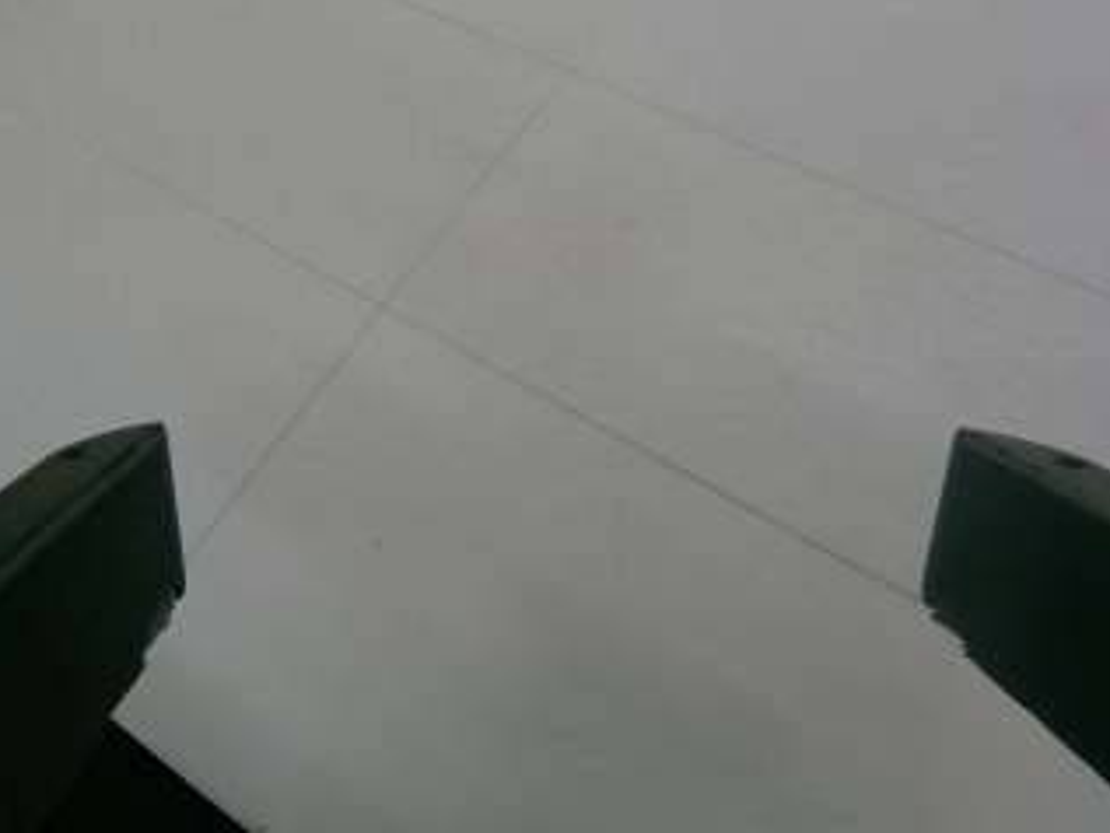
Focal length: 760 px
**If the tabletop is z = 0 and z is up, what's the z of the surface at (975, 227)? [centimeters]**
0.0cm

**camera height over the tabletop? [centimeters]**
16.7cm

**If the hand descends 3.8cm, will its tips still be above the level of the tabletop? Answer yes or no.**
Yes

